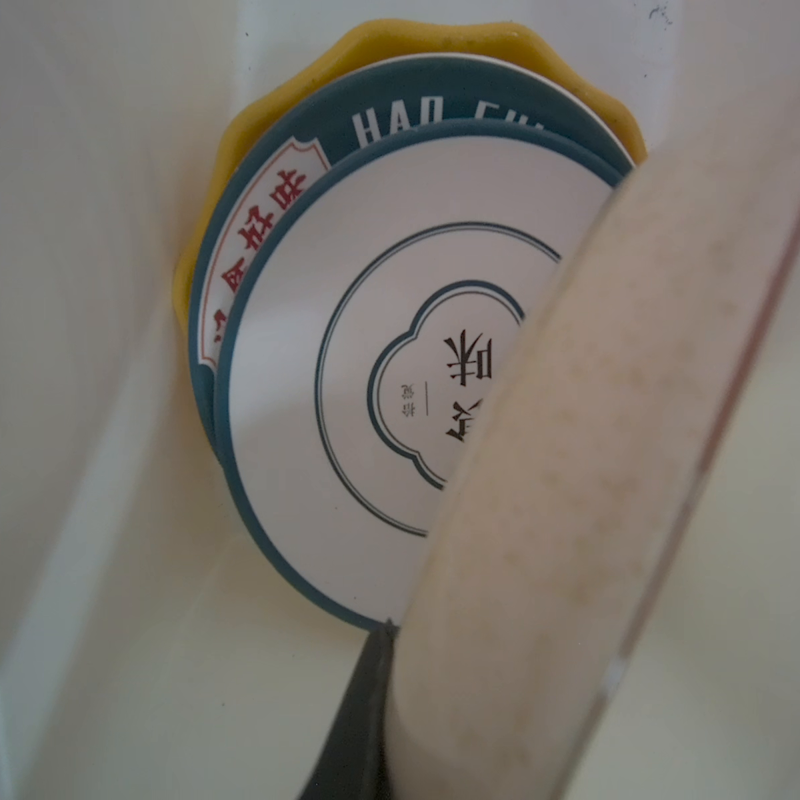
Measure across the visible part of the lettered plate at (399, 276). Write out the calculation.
True size: about 15.0 cm
Edges: (264, 551), (481, 120)
Size in the image = sqrt((481 - 264)^2 + (551 - 120)^2) = 483 px
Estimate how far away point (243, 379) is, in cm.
14.9
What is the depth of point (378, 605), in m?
0.172
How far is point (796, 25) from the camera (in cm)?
15.4
